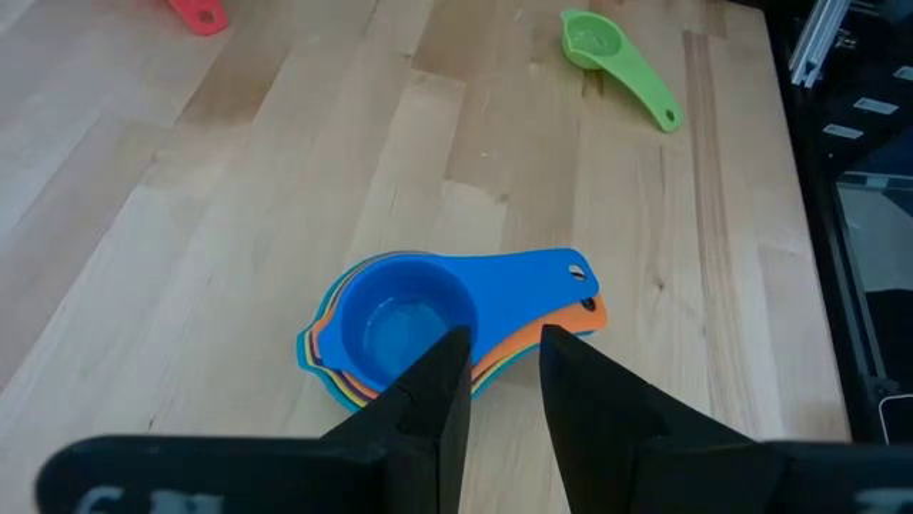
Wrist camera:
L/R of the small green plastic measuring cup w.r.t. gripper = right
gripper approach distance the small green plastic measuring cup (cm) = 33.0
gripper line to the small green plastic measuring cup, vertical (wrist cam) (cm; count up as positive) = 9.5
